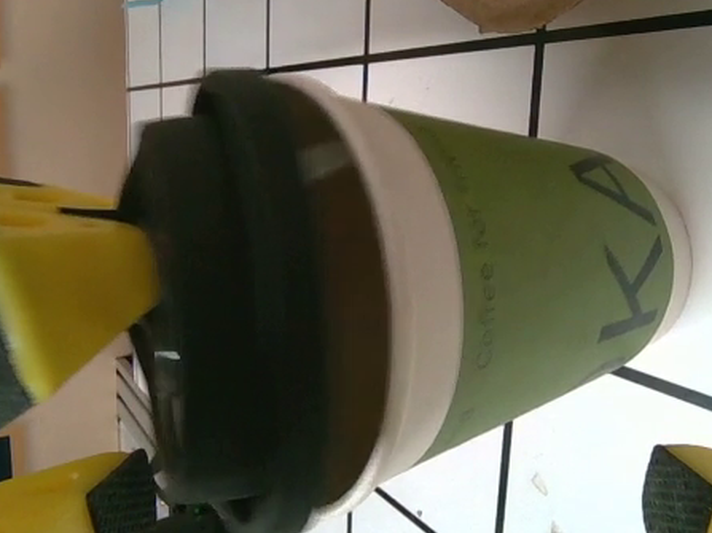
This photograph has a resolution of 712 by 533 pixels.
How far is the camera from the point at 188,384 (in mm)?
90

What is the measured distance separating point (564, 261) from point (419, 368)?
0.042 m

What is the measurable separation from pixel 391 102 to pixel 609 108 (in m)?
0.108

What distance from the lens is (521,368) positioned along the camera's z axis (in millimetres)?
120

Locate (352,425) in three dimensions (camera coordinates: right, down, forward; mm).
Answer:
(0, 24, 94)

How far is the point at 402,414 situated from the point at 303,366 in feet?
0.067

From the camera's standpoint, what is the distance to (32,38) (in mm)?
622

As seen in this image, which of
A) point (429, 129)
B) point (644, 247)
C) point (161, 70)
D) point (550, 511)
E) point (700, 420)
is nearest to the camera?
point (429, 129)

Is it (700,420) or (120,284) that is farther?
(700,420)

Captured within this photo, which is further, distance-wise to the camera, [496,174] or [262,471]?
[496,174]

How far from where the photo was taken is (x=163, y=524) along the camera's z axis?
463mm

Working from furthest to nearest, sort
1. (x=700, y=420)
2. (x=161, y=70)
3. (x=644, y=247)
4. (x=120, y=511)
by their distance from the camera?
(x=161, y=70), (x=700, y=420), (x=644, y=247), (x=120, y=511)

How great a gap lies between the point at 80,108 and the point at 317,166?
0.644 metres

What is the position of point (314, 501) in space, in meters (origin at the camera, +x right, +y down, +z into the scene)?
(-0.006, 0.036, 0.098)

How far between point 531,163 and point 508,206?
0.018 meters

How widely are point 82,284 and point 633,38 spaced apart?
15.6 centimetres

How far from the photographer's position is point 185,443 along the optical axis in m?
0.093

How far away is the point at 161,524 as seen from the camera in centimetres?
46.2

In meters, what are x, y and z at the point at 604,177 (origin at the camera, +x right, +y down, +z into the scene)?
(0.058, -0.021, 0.144)

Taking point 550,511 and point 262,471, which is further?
point 550,511

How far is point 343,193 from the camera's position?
0.093 metres

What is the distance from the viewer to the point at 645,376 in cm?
17.9

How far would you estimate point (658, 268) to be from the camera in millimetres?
148
